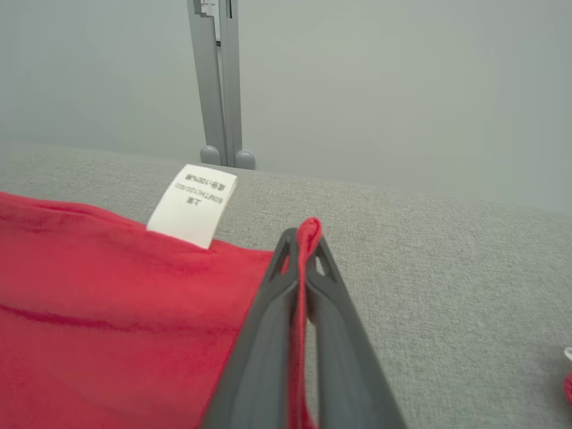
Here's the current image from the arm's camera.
Find the depth of the spot at pixel <232, 158>.
1) 240 cm 2) 61 cm 3) 476 cm 4) 121 cm
=> 2
Tell me the distance between the spot at pixel <198, 127> and the spot at pixel <245, 96>.
1) 7 cm 2) 4 cm 3) 12 cm
=> 3
Which one is deeper in the image, the spot at pixel <336, 102> or the spot at pixel <315, 168>?
1) the spot at pixel <336, 102> 2) the spot at pixel <315, 168>
=> 2
What is the distance between the spot at pixel <232, 158> and the spot at pixel <315, 168>, measured point to point?
1) 33 cm 2) 17 cm 3) 120 cm 4) 63 cm
=> 2
Does the spot at pixel <245, 96> lie beyond 40 cm of the camera?
1) Yes 2) No
=> 1
depth check: the spot at pixel <198, 127> vs the spot at pixel <536, 391>, which is farther
1) the spot at pixel <198, 127> 2) the spot at pixel <536, 391>
=> 1
camera to the spot at pixel <227, 136> distance pls
1) 41 cm 2) 58 cm
=> 2
